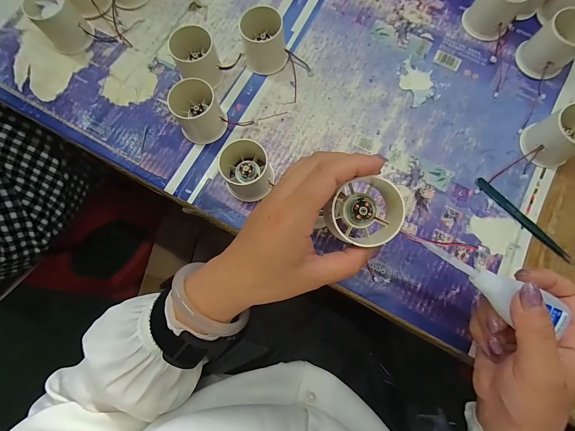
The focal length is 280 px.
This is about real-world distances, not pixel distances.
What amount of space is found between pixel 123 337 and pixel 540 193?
0.452m

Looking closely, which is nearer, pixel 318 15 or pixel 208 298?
pixel 208 298

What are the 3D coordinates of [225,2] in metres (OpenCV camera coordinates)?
(-0.085, -0.295, 0.388)

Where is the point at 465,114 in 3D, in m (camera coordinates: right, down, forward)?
(0.220, -0.125, 0.347)

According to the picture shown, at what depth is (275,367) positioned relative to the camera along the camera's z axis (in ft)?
1.014

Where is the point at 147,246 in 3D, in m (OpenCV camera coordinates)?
(-0.454, 0.099, 0.909)

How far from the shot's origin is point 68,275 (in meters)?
0.791

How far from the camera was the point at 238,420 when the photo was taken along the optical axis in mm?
207

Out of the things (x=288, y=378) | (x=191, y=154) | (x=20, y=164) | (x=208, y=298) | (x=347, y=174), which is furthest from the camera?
(x=20, y=164)

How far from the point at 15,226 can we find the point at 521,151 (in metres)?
0.729

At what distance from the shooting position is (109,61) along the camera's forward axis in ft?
1.226

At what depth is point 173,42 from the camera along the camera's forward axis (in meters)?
0.317

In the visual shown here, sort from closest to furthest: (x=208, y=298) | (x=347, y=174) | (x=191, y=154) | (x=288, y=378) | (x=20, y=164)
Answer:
(x=347, y=174)
(x=208, y=298)
(x=288, y=378)
(x=191, y=154)
(x=20, y=164)

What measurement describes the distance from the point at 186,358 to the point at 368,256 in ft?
0.545

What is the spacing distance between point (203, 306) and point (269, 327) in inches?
5.44

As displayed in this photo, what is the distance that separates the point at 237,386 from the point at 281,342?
0.064 metres

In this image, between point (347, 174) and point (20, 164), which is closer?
point (347, 174)

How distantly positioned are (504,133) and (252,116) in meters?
0.307

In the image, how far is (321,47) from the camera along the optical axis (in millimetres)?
369

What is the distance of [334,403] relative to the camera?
0.290m

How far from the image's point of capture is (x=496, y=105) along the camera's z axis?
34.7cm

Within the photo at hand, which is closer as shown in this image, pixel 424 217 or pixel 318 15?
pixel 424 217

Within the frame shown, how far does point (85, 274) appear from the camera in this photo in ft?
2.693
